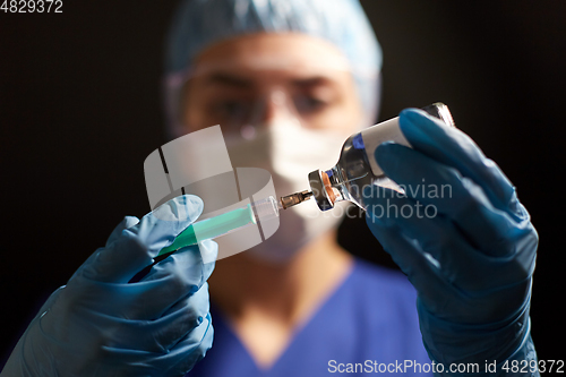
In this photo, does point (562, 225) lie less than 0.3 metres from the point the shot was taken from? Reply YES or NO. NO
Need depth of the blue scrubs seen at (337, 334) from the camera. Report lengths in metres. 0.458 metres
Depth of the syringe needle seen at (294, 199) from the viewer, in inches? 11.7 inches
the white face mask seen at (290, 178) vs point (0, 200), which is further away point (0, 200)
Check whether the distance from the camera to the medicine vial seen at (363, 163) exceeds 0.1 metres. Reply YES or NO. YES
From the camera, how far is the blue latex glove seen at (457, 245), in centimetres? 26.9 centimetres
